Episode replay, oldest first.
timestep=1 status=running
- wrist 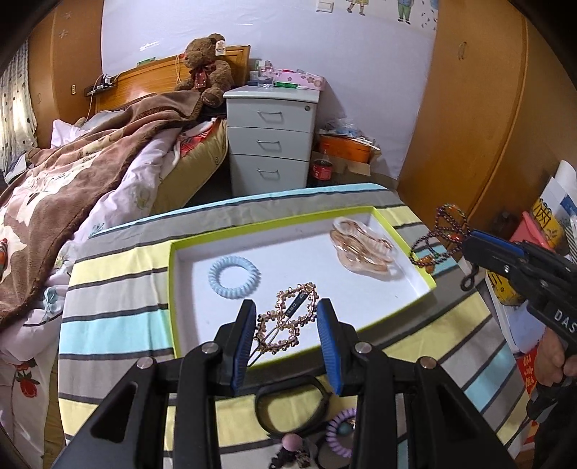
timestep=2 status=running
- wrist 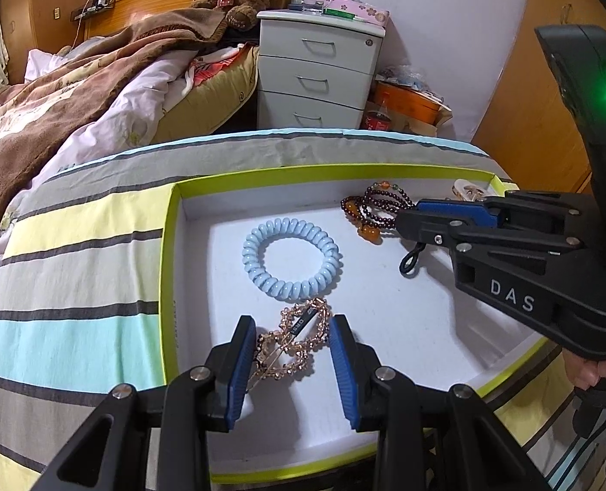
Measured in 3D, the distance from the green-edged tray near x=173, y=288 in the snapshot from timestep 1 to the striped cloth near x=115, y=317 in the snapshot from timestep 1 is three inches.
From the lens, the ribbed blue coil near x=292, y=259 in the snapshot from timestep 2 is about six inches away.
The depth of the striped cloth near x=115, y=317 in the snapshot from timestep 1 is seven inches.
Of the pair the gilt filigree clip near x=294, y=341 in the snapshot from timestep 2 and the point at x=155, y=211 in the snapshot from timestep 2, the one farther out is the point at x=155, y=211 in the snapshot from timestep 2.
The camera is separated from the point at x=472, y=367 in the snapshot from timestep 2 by five inches.
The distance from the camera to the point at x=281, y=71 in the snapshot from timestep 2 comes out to thirty inches.
